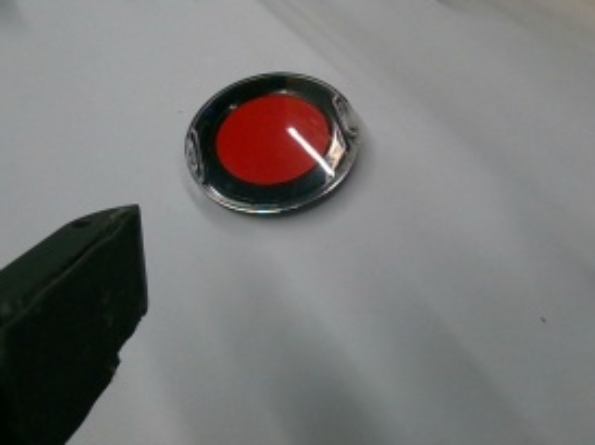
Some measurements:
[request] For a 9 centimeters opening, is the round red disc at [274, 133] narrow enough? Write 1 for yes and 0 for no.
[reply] 1
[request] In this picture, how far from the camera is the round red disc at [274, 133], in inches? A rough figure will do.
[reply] 7 inches.
